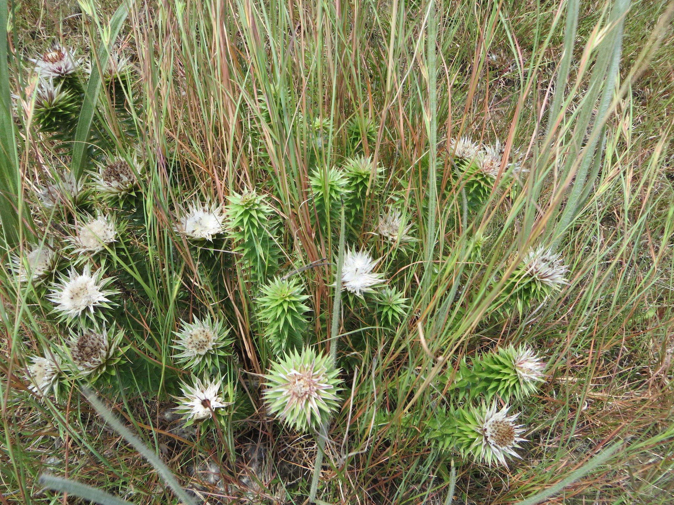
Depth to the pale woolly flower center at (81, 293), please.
About 56 cm.

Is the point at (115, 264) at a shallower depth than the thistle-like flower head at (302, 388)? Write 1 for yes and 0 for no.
0

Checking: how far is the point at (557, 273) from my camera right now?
59 cm, roughly.

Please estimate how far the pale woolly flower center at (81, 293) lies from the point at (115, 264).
Just about 6 cm.

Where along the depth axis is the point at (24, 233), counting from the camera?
Close to 63 cm.

